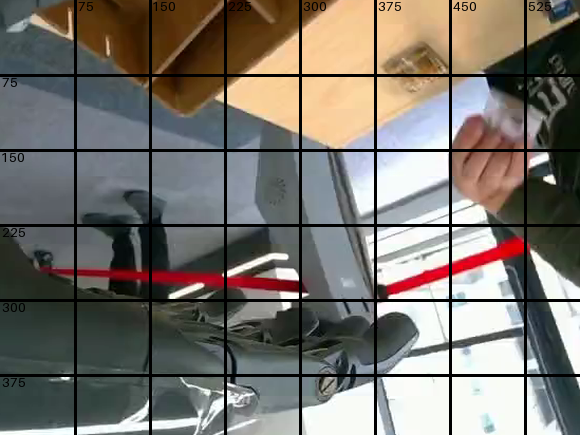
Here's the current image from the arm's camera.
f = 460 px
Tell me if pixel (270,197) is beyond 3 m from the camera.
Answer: no
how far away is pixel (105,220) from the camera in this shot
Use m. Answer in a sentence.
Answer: The distance between the lens and pixel (105,220) is 2.77 m.
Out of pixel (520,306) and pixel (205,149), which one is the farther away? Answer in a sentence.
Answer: Between pixel (520,306) and pixel (205,149), the object deeper in the scene is pixel (520,306).
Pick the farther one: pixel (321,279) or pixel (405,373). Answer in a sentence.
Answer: In terms of distance to the camera, between pixel (321,279) and pixel (405,373) the larger belongs to pixel (405,373).
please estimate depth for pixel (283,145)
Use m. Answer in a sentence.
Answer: The picture puts pixel (283,145) at a depth of 1.49 m.
